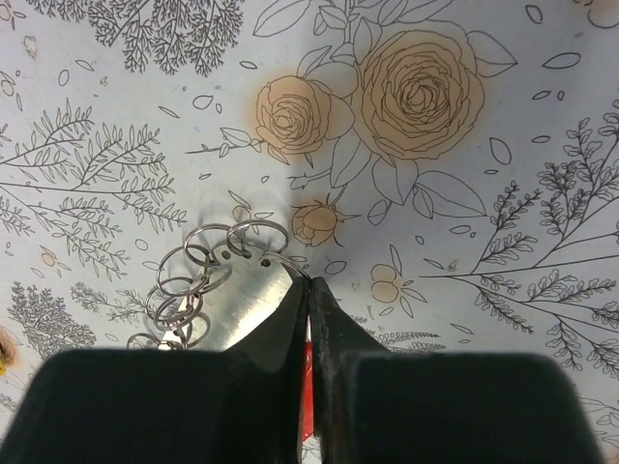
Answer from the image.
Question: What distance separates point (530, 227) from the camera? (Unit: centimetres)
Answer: 12.4 centimeters

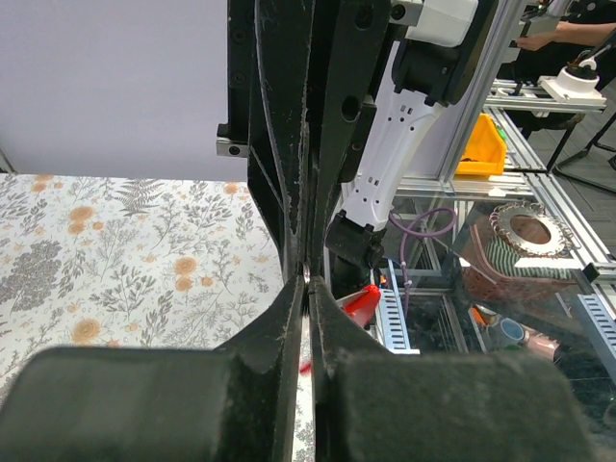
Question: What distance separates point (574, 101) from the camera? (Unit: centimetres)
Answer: 119.2 centimeters

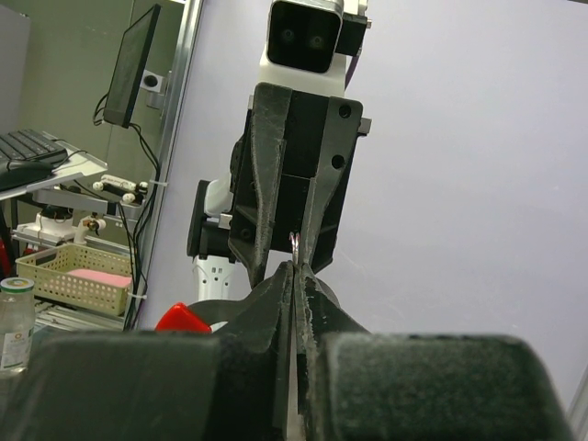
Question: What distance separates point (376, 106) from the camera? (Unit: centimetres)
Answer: 73.8 centimeters

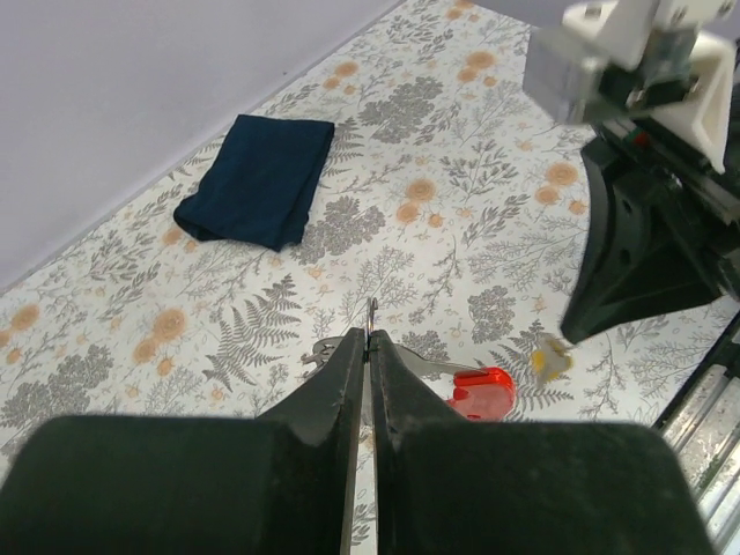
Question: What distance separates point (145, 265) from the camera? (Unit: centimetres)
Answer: 61.3 centimeters

